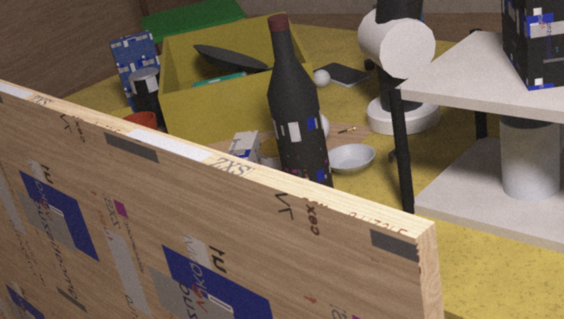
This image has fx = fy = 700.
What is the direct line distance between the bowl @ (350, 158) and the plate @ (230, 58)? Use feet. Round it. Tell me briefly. The 3D distance between the bowl @ (350, 158) and the plate @ (230, 58) comes to 2 feet.
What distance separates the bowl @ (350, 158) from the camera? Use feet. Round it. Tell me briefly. Looking through the camera, the bowl @ (350, 158) is about 4 feet away.
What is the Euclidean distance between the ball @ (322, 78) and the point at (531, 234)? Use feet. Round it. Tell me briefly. The segment joining the ball @ (322, 78) and the point at (531, 234) has a length of 2 feet.
